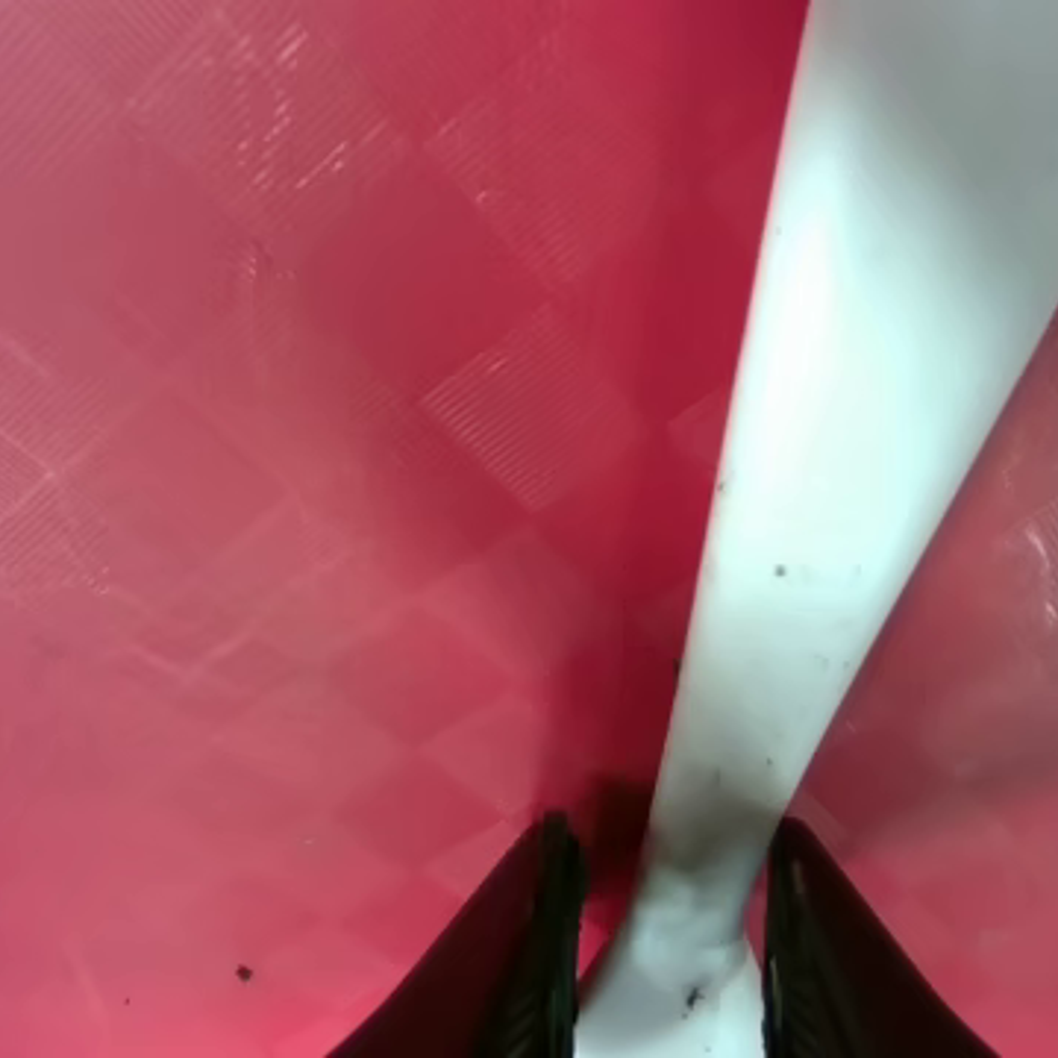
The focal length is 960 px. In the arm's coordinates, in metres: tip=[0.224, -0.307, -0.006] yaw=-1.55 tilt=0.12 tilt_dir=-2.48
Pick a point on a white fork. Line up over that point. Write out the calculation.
White fork: pixel (909, 383)
Spot straight below the gripper: (665, 869)
Offset right in the image ~ 0.018 m
Offset up in the image ~ 0.053 m
Image right, in the arm's axes = (cos(yaw), sin(yaw)) = (cos(-1.55), sin(-1.55)) = (0.021, -1.000)
Image up, in the arm's axes = (-sin(yaw), cos(yaw)) = (1.000, 0.021)
Move = offset right * image right + offset up * image up = 0.018 * (0.021, -1.000) + 0.053 * (1.000, 0.021) = (0.053, -0.017) m
Target = tip + move = (0.224, -0.307) + (0.053, -0.017) = (0.277, -0.324) m
Length of the move = sqrt(0.053**2 + (-0.017)**2) = 0.056 m
Lined up before the move (within 0.02 m)? 0.056 >= 0.02, so no
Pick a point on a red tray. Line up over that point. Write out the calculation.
Red tray: pixel (174, 530)
Spot straight below the gripper: (665, 869)
Offset right in the image ~ -0.038 m
Offset up in the image ~ 0.040 m
Image right, in the arm's axes = (cos(yaw), sin(yaw)) = (cos(-1.55), sin(-1.55)) = (0.021, -1.000)
Image up, in the arm's axes = (-sin(yaw), cos(yaw)) = (1.000, 0.021)
Move = offset right * image right + offset up * image up = -0.038 * (0.021, -1.000) + 0.040 * (1.000, 0.021) = (0.039, 0.039) m
Target = tip + move = (0.224, -0.307) + (0.039, 0.039) = (0.263, -0.268) m
Length of the move = sqrt(0.039**2 + 0.039**2) = 0.055 m
Lined up before the move (within 0.02 m)? 0.055 >= 0.02, so no
